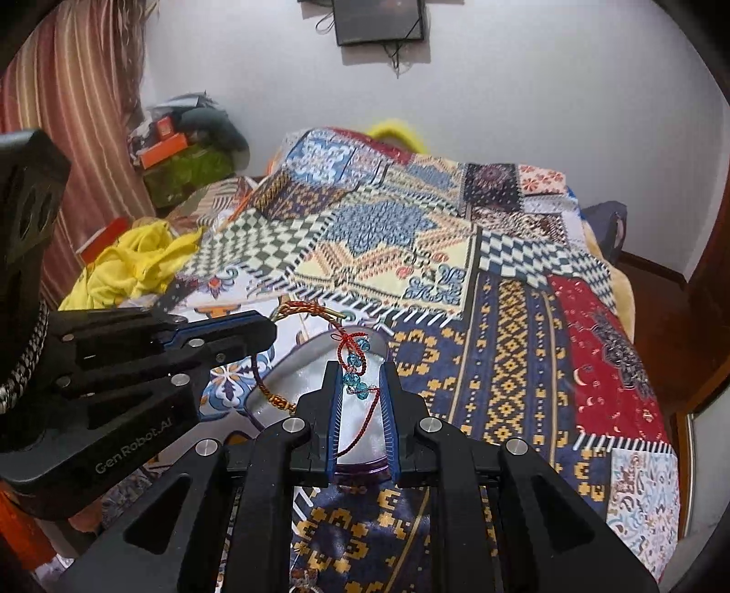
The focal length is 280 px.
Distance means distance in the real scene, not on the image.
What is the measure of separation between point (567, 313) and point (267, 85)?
1.660m

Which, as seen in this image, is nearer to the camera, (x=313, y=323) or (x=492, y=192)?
(x=313, y=323)

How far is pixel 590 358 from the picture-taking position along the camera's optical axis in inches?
6.40

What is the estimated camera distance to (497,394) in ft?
0.538

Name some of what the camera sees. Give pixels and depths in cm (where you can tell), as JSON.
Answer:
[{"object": "tray", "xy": [315, 365], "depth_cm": 18.7}, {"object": "beaded cord", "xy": [355, 365]}]

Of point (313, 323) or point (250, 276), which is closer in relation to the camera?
point (313, 323)

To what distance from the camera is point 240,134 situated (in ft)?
4.602

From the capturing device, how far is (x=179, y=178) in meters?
1.211

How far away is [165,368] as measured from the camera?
0.087 m

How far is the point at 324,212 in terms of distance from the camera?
0.350 meters

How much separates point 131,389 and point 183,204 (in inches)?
49.05

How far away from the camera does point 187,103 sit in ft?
3.607

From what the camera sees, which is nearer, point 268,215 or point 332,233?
point 332,233

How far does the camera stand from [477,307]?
224 millimetres

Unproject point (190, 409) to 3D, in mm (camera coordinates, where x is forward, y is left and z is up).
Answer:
(77, 54, -35)

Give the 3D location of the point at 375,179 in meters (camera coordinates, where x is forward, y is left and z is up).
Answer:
(0.534, -0.041, 0.249)

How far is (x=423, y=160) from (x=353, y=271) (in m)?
0.544

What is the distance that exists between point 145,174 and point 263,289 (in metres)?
1.644
